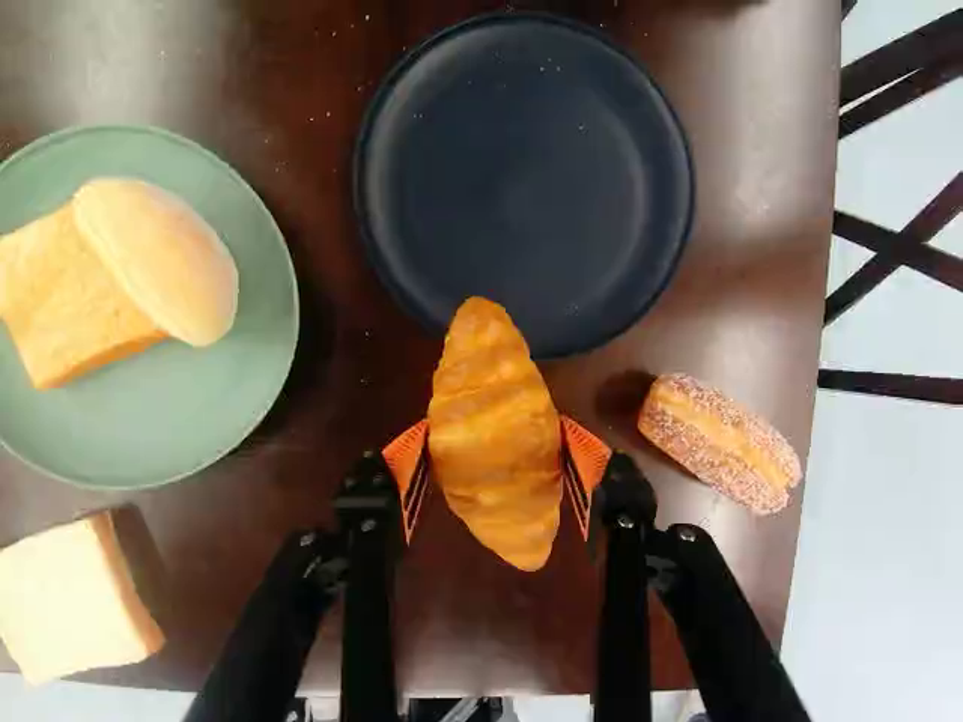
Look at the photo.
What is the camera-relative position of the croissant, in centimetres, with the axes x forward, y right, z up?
(15.8, 0.1, -2.7)
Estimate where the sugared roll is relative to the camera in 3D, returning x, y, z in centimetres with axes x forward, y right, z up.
(25.1, 16.0, -4.7)
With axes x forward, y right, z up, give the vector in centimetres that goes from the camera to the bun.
(21.0, -20.2, 7.0)
